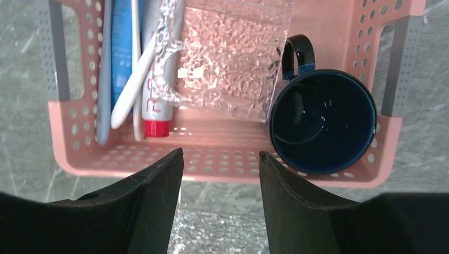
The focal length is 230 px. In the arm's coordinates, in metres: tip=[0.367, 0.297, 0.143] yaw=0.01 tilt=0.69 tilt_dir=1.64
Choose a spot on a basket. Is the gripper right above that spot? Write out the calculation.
Basket: at (222, 140)
Spot straight below the gripper: (229, 122)
Offset right in the picture ≈ -0.009 m
Offset up in the picture ≈ -0.022 m
Picture right, in the arm's axes = (cos(yaw), sin(yaw)) = (cos(0.01), sin(0.01)) = (1.000, 0.010)
Picture up, in the arm's axes = (-sin(yaw), cos(yaw)) = (-0.010, 1.000)
Move = offset right × picture right + offset up × picture up = -0.009 × (1.000, 0.010) + (-0.022) × (-0.010, 1.000) = (-0.009, -0.022) m
Goal = tip + move = (0.367, 0.297) + (-0.009, -0.022) = (0.358, 0.275) m
Length of the move = √((-0.009)² + (-0.022)²) = 0.024 m
Lined up (within 0.02 m)? 0.024 ≥ 0.02, so no
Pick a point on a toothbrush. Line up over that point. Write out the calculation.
Toothbrush: at (103, 102)
Spot straight below the gripper: (229, 122)
Offset right in the picture ≈ -0.127 m
Offset up in the picture ≈ 0.026 m
Picture right, in the arm's axes = (cos(yaw), sin(yaw)) = (cos(0.01), sin(0.01)) = (1.000, 0.010)
Picture up, in the arm's axes = (-sin(yaw), cos(yaw)) = (-0.010, 1.000)
Move = offset right × picture right + offset up × picture up = -0.127 × (1.000, 0.010) + 0.026 × (-0.010, 1.000) = (-0.127, 0.025) m
Goal = tip + move = (0.367, 0.297) + (-0.127, 0.025) = (0.240, 0.322) m
Length of the move = √((-0.127)² + 0.025²) = 0.129 m
Lined up already (within 0.02 m)? 0.129 ≥ 0.02, so no
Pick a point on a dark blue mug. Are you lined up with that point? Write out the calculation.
Dark blue mug: at (320, 126)
Spot straight below the gripper: (229, 122)
Offset right in the picture ≈ 0.106 m
Offset up in the picture ≈ -0.003 m
Picture right, in the arm's axes = (cos(yaw), sin(yaw)) = (cos(0.01), sin(0.01)) = (1.000, 0.010)
Picture up, in the arm's axes = (-sin(yaw), cos(yaw)) = (-0.010, 1.000)
Move = offset right × picture right + offset up × picture up = 0.106 × (1.000, 0.010) + (-0.003) × (-0.010, 1.000) = (0.106, -0.002) m
Goal = tip + move = (0.367, 0.297) + (0.106, -0.002) = (0.473, 0.295) m
Length of the move = √(0.106² + (-0.002)²) = 0.106 m
Lined up (within 0.02 m)? 0.106 ≥ 0.02, so no
